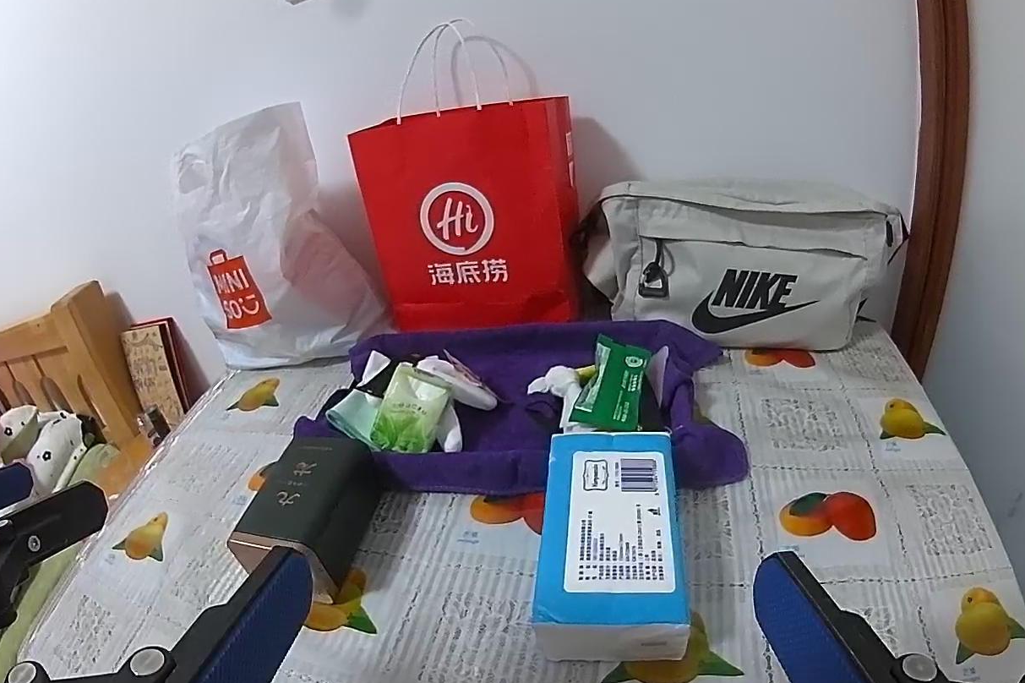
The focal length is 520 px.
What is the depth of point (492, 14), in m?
0.50
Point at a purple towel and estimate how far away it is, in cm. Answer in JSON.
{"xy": [429, 465], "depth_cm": 41.7}
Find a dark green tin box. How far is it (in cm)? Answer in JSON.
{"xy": [308, 509], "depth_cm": 34.7}
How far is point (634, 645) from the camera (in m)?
0.28
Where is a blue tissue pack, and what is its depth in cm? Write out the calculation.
Location: (611, 546)
Edge pixels: (540, 543), (683, 547)
Apparent size = sqrt((683 - 540)^2 + (547 - 543)^2) = 143 px
True size: about 8.8 cm
Distance = focal length * true size / apparent size = 520 * 8.8 / 143 = 32.0 cm
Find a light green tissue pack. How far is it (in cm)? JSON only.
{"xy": [406, 420], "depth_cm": 44.3}
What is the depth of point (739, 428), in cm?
45.8
